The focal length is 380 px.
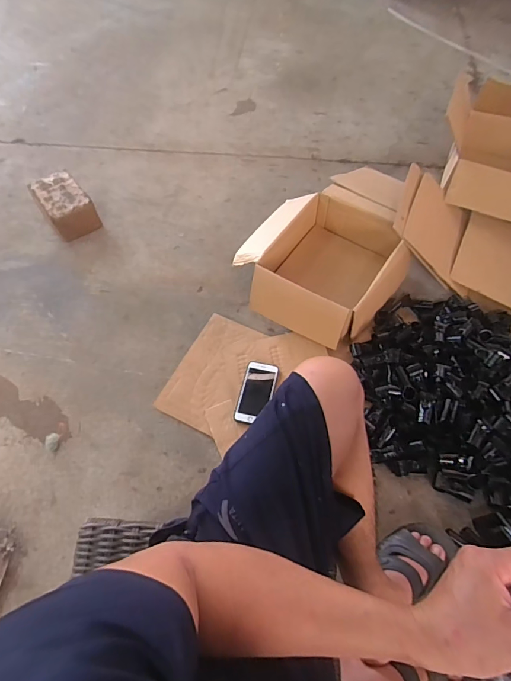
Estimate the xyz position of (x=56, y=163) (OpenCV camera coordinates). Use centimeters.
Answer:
(-73.7, -65.6, 141.8)

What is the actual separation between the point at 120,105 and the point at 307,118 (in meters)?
0.800

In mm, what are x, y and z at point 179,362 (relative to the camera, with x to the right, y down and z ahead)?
(-196, 57, 987)

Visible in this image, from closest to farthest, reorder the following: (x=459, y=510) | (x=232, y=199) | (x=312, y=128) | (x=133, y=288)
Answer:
1. (x=459, y=510)
2. (x=133, y=288)
3. (x=232, y=199)
4. (x=312, y=128)

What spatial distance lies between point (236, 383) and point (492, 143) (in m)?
1.345

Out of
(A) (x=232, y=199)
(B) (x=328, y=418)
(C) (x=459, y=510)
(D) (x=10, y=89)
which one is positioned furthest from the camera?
(D) (x=10, y=89)

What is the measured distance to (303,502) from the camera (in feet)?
1.609

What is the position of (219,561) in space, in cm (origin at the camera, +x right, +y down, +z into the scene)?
(-3.3, 20.4, 35.4)

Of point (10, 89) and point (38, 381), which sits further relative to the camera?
point (10, 89)

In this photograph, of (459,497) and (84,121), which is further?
(84,121)

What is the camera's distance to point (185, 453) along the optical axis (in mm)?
871

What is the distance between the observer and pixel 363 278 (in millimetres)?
1062

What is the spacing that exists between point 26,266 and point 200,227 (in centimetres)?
53.9

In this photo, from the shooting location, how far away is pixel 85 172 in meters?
1.369

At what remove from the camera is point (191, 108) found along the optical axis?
1.640 m

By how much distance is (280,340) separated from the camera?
1009 mm

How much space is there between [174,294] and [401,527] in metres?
0.802

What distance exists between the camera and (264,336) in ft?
3.336

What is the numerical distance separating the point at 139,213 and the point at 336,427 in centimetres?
104.8

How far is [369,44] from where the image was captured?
1924 millimetres

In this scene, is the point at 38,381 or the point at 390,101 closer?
the point at 38,381

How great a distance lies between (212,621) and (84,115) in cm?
188.7

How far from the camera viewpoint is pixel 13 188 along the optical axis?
136.1cm
